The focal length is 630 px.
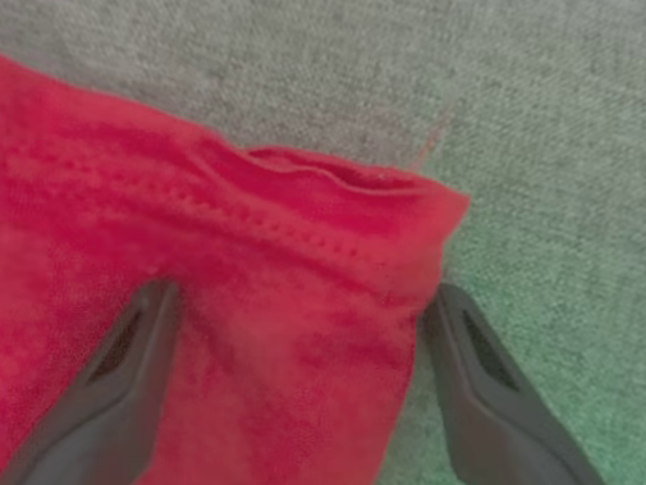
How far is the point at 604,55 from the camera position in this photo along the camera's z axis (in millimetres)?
118

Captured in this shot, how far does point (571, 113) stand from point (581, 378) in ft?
0.155

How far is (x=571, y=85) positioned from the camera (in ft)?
0.384

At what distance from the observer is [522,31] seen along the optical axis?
0.117 m

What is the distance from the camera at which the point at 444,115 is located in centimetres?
11.4

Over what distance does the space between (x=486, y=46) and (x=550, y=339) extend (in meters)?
0.054

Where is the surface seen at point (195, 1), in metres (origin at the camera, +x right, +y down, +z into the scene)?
(-0.023, -0.043, 0.111)

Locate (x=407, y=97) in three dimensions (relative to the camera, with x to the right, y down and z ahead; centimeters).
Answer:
(1.5, -2.6, 11.4)

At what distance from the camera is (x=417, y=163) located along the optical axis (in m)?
0.113

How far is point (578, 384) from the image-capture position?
0.374ft

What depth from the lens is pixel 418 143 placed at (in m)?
0.113

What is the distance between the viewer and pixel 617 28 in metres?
0.118

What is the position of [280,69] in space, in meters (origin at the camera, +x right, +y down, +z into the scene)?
(-0.008, -0.031, 0.112)

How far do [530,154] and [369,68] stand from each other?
0.033 metres

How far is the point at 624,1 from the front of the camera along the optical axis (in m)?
0.118

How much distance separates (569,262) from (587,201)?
0.038ft
